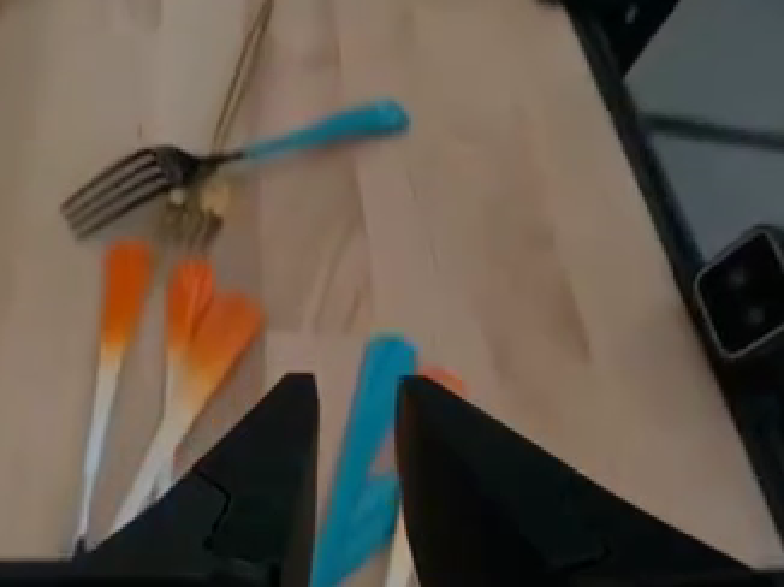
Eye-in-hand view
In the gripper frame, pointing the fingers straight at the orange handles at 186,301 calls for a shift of 5 cm to the left and 5 cm down.
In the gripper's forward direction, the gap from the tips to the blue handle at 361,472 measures 13 cm.
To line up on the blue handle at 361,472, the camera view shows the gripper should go down.
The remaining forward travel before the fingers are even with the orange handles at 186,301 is 17 cm.
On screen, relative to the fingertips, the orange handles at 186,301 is higher.
